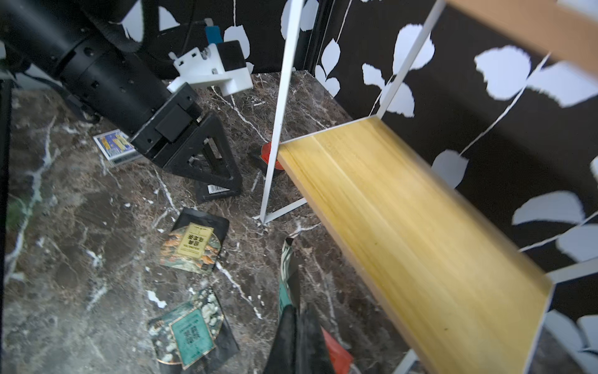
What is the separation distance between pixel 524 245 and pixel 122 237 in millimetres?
706

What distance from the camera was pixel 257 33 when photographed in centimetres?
58.6

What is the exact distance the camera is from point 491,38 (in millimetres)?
367

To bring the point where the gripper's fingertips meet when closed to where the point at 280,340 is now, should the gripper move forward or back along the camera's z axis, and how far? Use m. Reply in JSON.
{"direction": "back", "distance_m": 0.026}

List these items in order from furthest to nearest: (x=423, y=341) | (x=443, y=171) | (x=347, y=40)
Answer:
(x=347, y=40) > (x=443, y=171) > (x=423, y=341)

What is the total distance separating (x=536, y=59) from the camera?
1.096 ft

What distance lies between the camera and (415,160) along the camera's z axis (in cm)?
29.9

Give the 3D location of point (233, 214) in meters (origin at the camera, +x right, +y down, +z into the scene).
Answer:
(-0.110, 0.037, 0.367)

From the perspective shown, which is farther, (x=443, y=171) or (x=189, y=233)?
(x=443, y=171)

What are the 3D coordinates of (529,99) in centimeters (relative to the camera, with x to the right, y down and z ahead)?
(39.4, -14.6, 35.3)

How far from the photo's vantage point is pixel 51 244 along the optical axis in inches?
11.03

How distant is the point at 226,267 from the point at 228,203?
0.11 metres

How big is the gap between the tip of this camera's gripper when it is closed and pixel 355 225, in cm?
13.2

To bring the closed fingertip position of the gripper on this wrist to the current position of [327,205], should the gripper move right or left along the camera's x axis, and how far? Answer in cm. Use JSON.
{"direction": "right", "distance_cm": 3.2}

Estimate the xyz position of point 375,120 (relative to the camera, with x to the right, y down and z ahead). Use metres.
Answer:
(0.128, -0.108, 0.335)

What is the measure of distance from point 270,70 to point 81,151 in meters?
0.53

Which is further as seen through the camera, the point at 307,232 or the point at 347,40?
the point at 347,40

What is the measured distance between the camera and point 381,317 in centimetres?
33.0

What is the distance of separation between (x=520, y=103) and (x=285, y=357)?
528 millimetres

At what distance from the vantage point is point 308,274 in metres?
0.34

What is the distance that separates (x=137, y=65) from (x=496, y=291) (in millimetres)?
383

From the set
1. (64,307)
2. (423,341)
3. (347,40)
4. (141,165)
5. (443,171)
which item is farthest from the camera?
(347,40)

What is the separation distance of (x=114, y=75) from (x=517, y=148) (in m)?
0.59

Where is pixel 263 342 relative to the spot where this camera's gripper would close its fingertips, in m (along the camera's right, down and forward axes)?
(-0.043, 0.135, 0.182)

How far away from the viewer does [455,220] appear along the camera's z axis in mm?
251

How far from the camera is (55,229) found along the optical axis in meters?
0.29

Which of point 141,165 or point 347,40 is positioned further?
point 347,40
